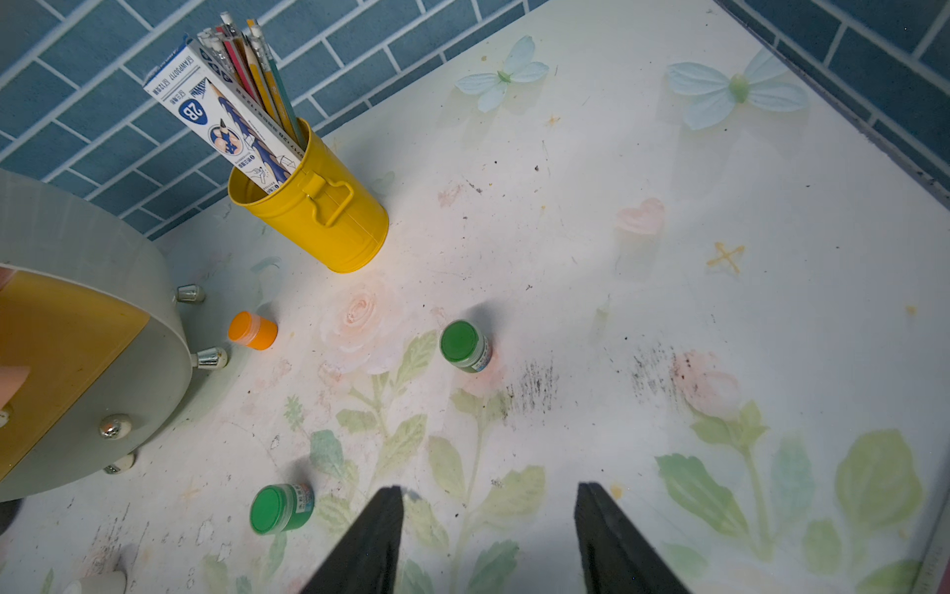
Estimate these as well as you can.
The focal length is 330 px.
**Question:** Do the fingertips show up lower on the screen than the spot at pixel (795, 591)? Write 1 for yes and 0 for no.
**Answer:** 0

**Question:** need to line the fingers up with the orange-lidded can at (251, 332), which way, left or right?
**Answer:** left

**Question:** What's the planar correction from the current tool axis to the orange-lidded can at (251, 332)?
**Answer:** left by 25.0 cm; down by 9.5 cm

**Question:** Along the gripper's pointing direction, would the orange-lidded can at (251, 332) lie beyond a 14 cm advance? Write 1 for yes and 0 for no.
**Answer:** 1

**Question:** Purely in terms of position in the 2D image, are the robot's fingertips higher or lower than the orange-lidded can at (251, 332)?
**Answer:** lower

